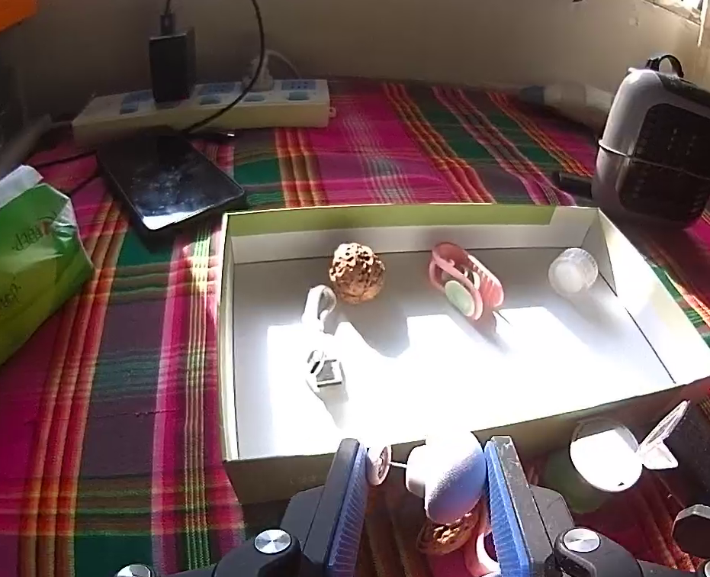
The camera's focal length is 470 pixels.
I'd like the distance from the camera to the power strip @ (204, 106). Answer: 39.8 cm
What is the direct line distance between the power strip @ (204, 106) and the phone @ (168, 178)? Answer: 11.3 cm
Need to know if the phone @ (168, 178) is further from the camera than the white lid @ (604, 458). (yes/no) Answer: yes
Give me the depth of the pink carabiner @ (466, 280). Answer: 24.7 cm
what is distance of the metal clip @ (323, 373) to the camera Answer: 21.3 cm
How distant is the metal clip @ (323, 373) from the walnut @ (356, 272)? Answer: 5.4 cm
